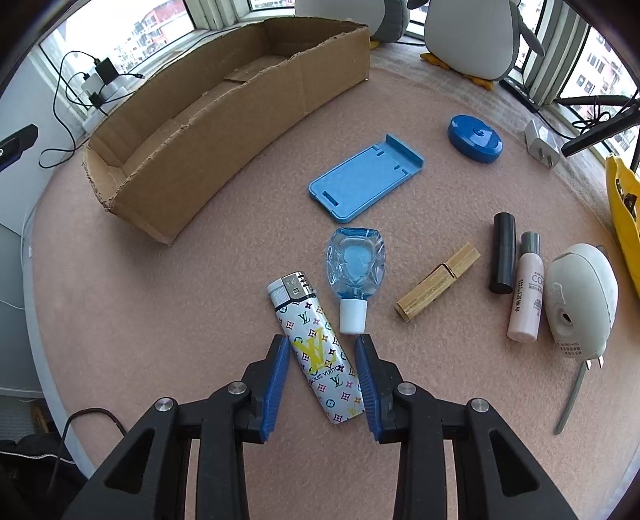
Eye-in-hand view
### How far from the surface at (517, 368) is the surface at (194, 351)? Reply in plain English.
Around 20.1 centimeters, point to point.

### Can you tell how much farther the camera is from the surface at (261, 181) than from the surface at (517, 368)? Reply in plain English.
My estimate is 5.0 centimeters.

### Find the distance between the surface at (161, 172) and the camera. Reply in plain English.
Somewhere near 10.5 centimeters.

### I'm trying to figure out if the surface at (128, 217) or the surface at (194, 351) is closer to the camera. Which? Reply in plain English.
The surface at (128, 217) is closest.

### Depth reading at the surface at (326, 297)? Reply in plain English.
The camera is 13.4 centimeters from the surface at (326, 297).

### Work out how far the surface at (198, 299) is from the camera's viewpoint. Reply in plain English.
Maybe 14.1 centimeters.

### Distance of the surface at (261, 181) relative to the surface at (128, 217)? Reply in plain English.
Approximately 9.3 centimeters.

